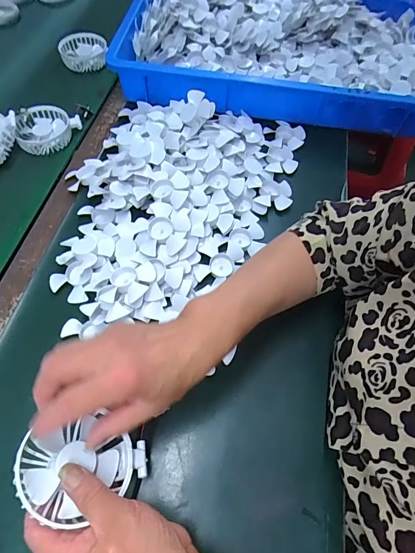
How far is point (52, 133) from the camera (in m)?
0.57
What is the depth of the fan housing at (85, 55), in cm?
71.2
